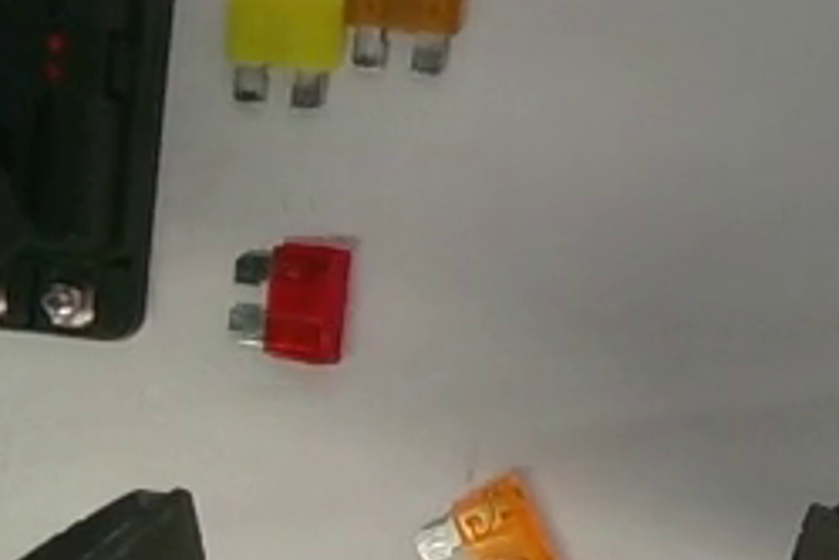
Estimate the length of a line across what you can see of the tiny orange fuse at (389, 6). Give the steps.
Physical span ~ 1.8 cm
Edges: (348, 4), (462, 12)
Span in the image = sqrt((462 - 348)**2 + (12 - 4)**2) = 114 px
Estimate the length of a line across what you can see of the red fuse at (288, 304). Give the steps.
Physical span ~ 1.9 cm
Edges: (283, 360), (296, 239)
Span in the image = sqrt((296 - 283)**2 + (360 - 239)**2) = 122 px
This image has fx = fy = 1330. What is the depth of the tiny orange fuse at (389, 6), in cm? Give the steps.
Distance = focal length * physical span / span in the image = 1330 * 1.8 / 114 = 21.0 cm
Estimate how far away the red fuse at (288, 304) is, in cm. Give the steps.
Distance = focal length * physical span / span in the image = 1330 * 1.9 / 122 = 20.7 cm
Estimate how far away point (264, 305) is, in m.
0.215
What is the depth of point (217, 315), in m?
0.216
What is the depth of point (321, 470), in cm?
21.5
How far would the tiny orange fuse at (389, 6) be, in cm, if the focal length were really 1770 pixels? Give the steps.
Distance = focal length * physical span / span in the image = 1770 * 1.8 / 114 = 27.9 cm
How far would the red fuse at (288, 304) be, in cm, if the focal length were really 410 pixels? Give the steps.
Distance = focal length * physical span / span in the image = 410 * 1.9 / 122 = 6.4 cm
